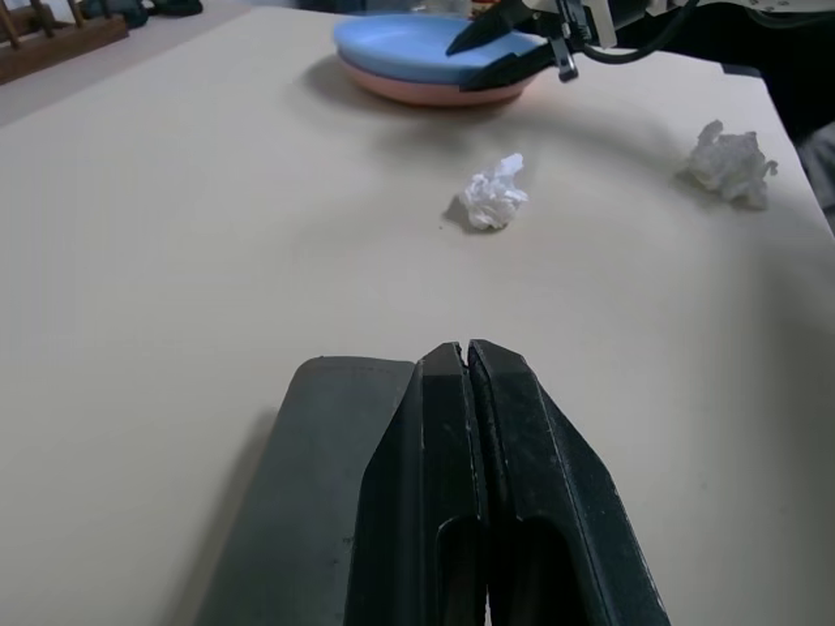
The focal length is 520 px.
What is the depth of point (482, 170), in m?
0.352
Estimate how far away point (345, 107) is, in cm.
42.1
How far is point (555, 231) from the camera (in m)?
0.305
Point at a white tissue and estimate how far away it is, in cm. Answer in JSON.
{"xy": [728, 166], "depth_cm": 34.6}
